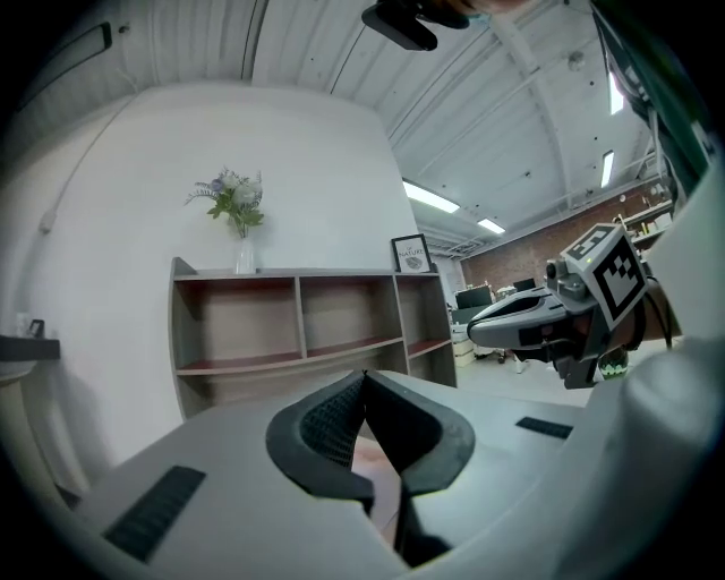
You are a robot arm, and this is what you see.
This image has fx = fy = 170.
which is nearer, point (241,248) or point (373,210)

Point (241,248)

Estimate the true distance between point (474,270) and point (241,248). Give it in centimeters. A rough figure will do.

About 637 cm

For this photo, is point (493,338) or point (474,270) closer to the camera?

Point (493,338)

